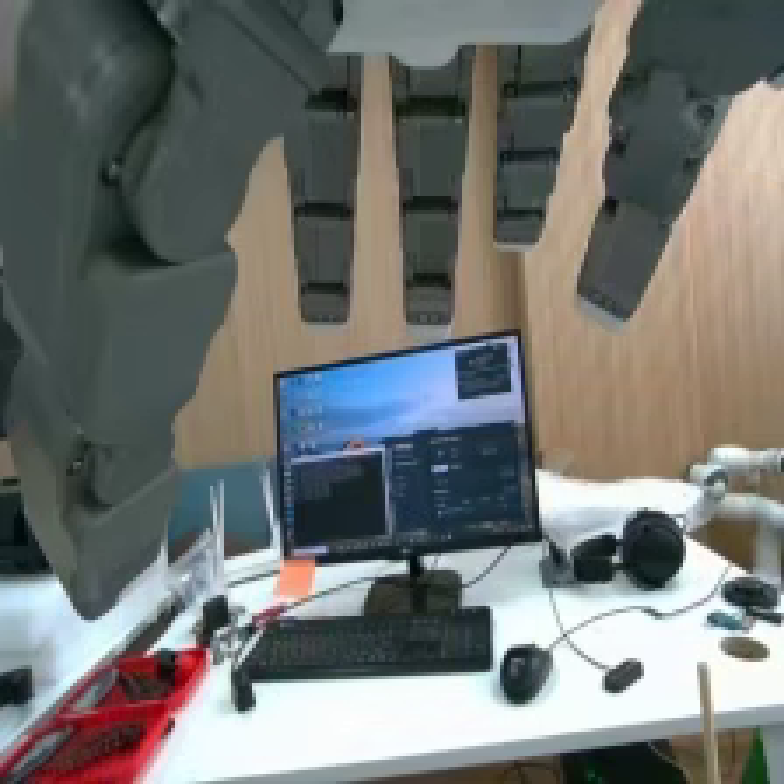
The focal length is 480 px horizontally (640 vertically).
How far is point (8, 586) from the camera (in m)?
0.962
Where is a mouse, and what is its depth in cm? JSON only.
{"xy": [526, 666], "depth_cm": 68.2}
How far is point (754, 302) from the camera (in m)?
2.415
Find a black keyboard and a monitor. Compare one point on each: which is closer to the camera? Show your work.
Black keyboard: at (288, 649), depth: about 86.4 cm
Monitor: at (418, 453), depth: about 99.5 cm
Depths: 86.4 < 99.5
Answer: black keyboard
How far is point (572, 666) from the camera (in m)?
0.722
